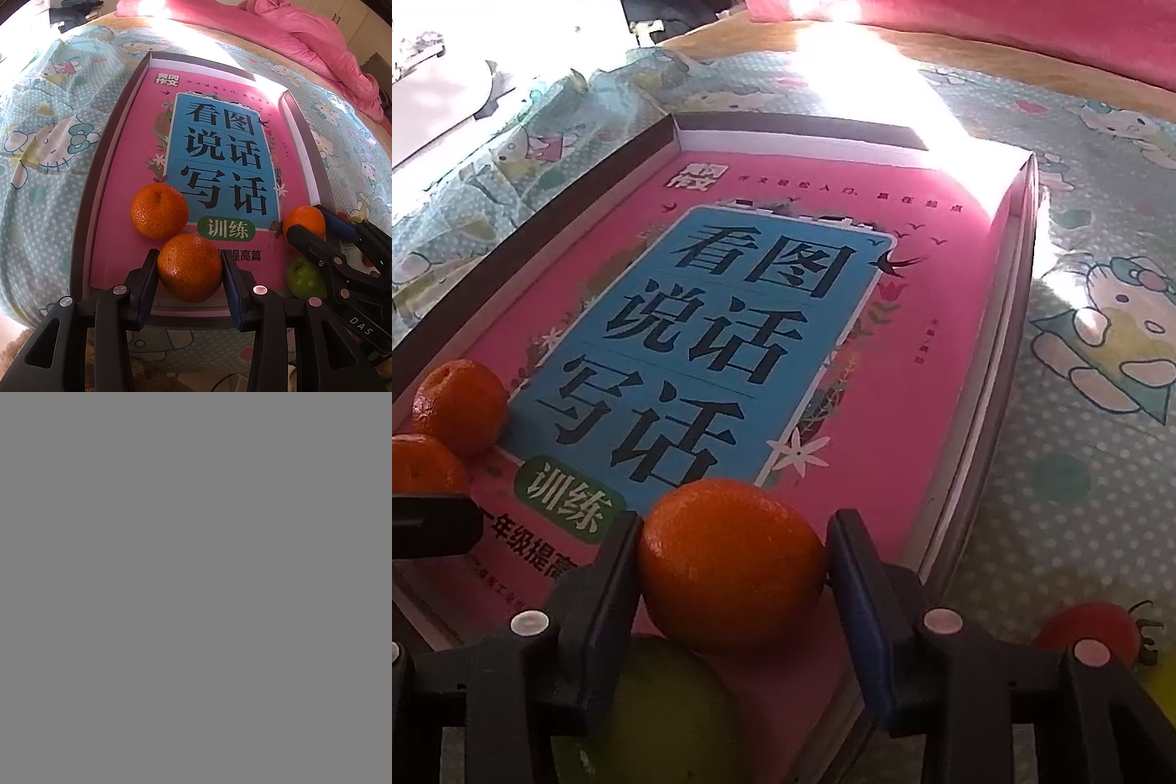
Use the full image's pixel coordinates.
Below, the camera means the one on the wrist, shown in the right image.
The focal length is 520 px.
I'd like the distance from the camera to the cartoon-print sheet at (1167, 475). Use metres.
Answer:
0.141 m
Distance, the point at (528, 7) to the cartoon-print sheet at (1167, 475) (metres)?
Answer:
1.544 m
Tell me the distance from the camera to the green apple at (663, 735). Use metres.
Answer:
0.080 m
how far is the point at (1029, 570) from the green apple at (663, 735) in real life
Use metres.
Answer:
0.108 m
